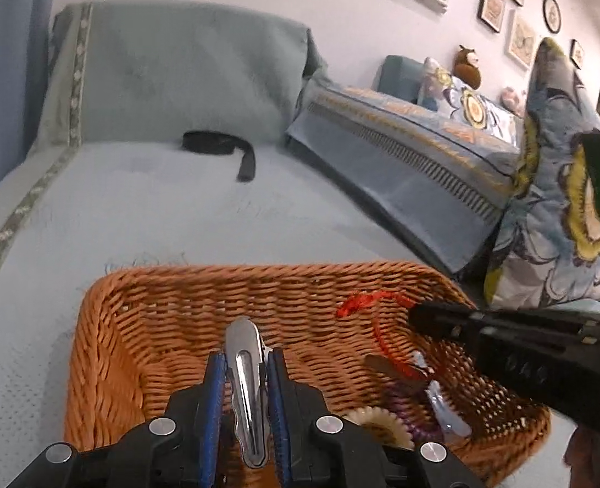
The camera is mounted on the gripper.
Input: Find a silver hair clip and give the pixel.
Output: (246, 386)
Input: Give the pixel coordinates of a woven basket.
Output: (149, 298)
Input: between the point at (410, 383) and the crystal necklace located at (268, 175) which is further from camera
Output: I'd need a view that shows the crystal necklace, and this one doesn't.
